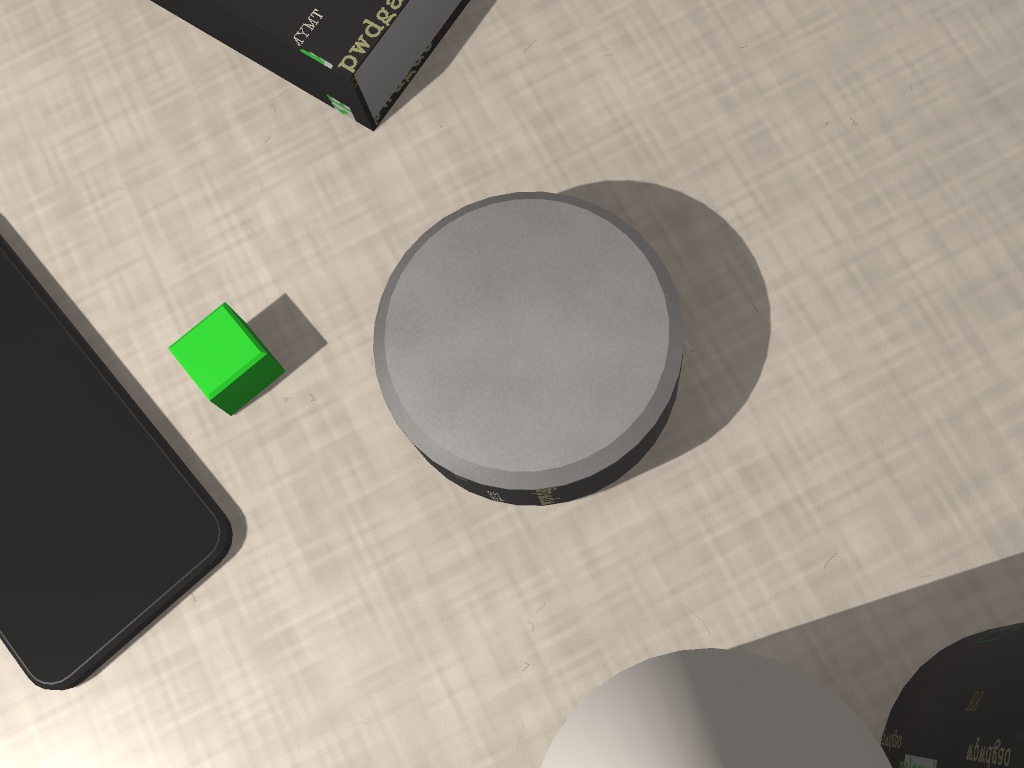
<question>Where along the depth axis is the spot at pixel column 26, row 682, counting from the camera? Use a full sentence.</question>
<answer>Relative to the camera, the spot at pixel column 26, row 682 sits at a depth of 342 millimetres.</answer>
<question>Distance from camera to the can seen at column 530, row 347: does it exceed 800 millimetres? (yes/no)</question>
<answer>No.</answer>
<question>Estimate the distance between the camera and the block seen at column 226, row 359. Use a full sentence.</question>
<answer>The depth at the block seen at column 226, row 359 is 340 millimetres.</answer>
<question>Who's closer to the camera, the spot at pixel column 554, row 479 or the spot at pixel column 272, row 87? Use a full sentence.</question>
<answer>Between the spot at pixel column 554, row 479 and the spot at pixel column 272, row 87, the lens is nearest to the spot at pixel column 554, row 479.</answer>
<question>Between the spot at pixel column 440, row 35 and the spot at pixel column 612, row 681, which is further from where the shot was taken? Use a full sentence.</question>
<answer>Looking at the spot at pixel column 612, row 681 and the spot at pixel column 440, row 35, the one further back is the spot at pixel column 440, row 35.</answer>
